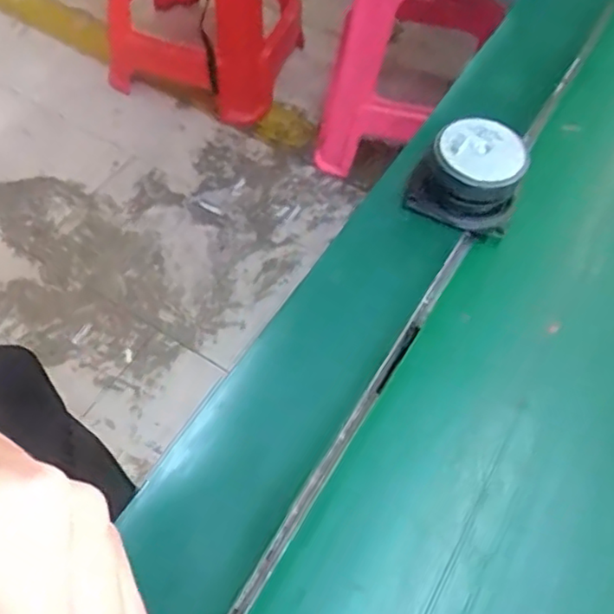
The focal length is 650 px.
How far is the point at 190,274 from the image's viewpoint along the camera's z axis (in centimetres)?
116.2

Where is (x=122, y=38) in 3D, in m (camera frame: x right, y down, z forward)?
(-0.382, -0.556, 1.349)

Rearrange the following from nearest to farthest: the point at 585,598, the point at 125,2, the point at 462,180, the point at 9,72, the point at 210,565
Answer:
1. the point at 210,565
2. the point at 462,180
3. the point at 585,598
4. the point at 125,2
5. the point at 9,72

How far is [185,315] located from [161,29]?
2.487 ft

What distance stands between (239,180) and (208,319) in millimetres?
318

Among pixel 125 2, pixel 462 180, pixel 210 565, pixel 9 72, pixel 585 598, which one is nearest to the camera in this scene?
pixel 210 565

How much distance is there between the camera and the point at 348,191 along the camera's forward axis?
1.268m

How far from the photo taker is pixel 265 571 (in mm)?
232

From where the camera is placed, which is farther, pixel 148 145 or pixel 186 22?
pixel 186 22

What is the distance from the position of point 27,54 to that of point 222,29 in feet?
1.728

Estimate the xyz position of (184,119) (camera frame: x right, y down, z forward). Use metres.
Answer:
(-0.255, -0.390, 1.351)

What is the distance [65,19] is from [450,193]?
58.26 inches

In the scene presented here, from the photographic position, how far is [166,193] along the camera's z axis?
126.2 centimetres

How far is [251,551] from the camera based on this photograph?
23.3 centimetres

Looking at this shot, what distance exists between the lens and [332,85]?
1264 mm

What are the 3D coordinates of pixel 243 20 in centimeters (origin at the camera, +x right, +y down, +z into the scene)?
(-12.0, -54.4, 123.7)

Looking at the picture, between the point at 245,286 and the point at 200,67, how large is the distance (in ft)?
1.494

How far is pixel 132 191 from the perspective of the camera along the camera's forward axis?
1253 mm

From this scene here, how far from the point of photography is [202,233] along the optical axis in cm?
121.7

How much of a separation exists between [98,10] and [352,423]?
1507mm

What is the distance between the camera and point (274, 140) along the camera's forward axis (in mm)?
1337

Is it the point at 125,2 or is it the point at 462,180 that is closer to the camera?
the point at 462,180

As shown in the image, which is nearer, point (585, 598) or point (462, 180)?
point (462, 180)
